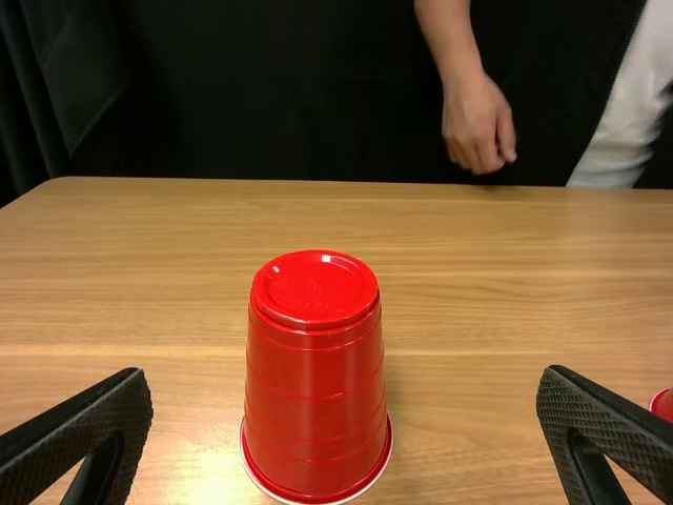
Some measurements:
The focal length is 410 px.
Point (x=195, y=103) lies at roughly 60.1 centimetres from the camera.
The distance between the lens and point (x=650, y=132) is 61.9 centimetres.
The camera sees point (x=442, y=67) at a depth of 52.9 centimetres.
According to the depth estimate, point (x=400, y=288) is 39.0 centimetres from the camera.
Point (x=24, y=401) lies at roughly 26.7 centimetres from the camera.
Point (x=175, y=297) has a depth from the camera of 36.6 centimetres.
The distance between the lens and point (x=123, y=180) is 59.0 centimetres.
